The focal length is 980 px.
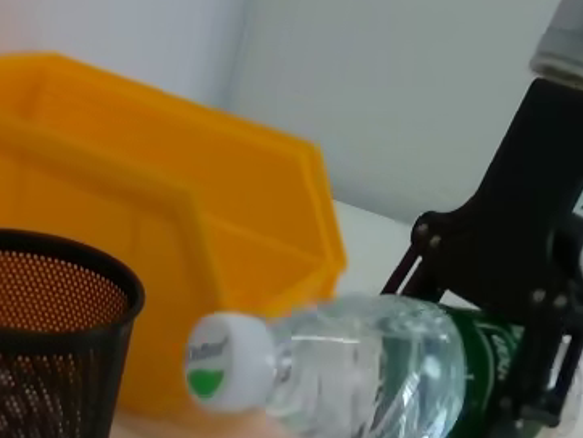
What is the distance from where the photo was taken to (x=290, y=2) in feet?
2.886

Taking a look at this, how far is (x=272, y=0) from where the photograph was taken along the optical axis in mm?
885

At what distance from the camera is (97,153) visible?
434 mm

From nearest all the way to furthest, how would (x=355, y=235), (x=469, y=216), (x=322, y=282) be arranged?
(x=469, y=216)
(x=322, y=282)
(x=355, y=235)

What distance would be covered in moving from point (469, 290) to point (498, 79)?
47.3 centimetres

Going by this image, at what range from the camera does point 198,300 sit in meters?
0.430

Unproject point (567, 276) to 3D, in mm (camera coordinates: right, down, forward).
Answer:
(106, 22, 374)

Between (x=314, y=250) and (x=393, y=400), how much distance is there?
0.687 feet

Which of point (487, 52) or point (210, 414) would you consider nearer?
point (210, 414)

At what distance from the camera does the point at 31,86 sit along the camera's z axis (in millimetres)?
586

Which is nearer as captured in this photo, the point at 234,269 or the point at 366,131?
the point at 234,269

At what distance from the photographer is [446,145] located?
859 millimetres

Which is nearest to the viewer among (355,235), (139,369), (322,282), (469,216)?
(469,216)

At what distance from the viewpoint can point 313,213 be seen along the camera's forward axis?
542 mm

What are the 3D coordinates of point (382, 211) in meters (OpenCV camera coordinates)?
(0.083, -0.006, 0.894)

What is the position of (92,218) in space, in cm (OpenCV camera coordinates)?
(-8.8, -0.1, 44.4)

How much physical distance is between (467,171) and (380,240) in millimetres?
116

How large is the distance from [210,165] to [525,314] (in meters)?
0.240

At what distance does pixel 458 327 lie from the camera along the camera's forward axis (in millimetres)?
368

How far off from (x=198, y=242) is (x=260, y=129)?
14.1 centimetres

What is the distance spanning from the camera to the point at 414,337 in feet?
1.148

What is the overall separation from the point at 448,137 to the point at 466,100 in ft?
0.121

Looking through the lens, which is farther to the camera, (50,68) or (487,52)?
(487,52)
